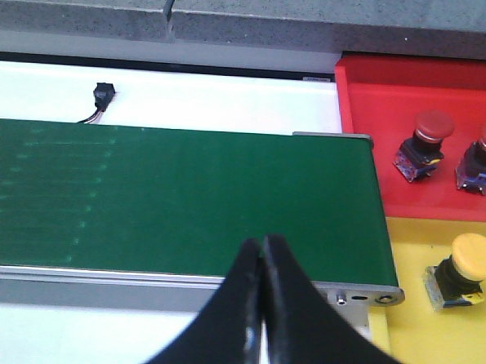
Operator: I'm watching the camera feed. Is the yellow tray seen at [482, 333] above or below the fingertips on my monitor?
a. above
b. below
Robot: b. below
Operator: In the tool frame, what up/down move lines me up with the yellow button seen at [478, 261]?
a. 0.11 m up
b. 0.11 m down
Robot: b. 0.11 m down
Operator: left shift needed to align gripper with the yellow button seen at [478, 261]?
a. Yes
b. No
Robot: b. No
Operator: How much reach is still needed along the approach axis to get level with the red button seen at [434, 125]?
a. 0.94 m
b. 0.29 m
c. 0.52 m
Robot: b. 0.29 m
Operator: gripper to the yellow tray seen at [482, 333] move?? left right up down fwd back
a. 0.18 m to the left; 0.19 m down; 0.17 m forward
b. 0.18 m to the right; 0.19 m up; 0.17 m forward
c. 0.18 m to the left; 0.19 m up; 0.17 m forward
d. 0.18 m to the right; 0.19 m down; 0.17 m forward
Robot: d. 0.18 m to the right; 0.19 m down; 0.17 m forward
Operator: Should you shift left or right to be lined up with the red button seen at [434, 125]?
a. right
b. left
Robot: a. right
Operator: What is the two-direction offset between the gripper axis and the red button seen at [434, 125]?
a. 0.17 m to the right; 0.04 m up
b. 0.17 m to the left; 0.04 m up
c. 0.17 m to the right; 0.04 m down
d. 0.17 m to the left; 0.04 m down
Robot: c. 0.17 m to the right; 0.04 m down
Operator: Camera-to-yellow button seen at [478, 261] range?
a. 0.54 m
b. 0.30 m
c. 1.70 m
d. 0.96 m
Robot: b. 0.30 m
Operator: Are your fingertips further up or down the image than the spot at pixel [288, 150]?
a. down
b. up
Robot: a. down
